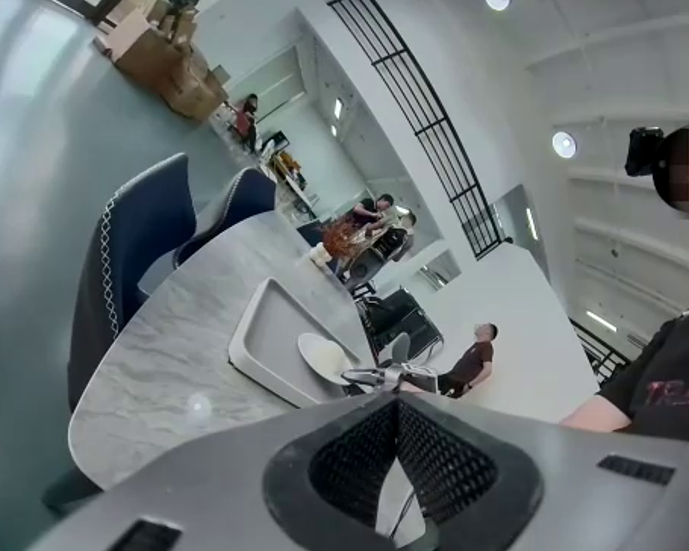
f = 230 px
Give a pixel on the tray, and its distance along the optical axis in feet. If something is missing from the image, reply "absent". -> <261, 329>, 1.4 feet
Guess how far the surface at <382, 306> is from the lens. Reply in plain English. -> From the lens, the surface at <382, 306> is about 11.9 feet away.
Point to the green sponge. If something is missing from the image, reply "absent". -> absent
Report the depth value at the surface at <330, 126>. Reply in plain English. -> The camera is separated from the surface at <330, 126> by 18.1 feet.
